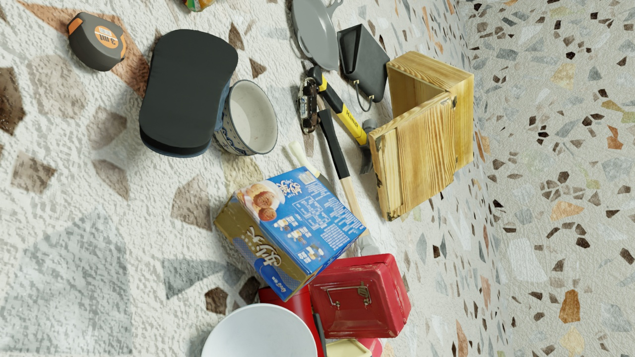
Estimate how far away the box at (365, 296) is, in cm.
80.8
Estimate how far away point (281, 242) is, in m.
0.663
